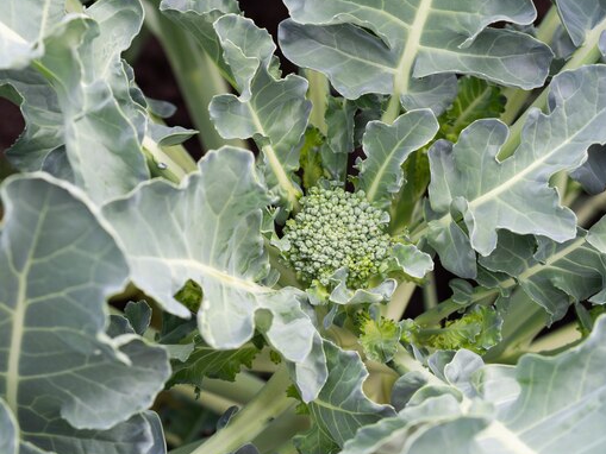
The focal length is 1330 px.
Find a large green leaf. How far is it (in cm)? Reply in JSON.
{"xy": [216, 257], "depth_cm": 64.6}
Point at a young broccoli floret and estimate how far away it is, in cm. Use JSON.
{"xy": [337, 237], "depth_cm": 71.7}
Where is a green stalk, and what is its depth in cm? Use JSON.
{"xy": [229, 435], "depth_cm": 71.4}
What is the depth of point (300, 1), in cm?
72.0
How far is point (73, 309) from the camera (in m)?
0.569
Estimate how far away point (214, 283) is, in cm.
63.4
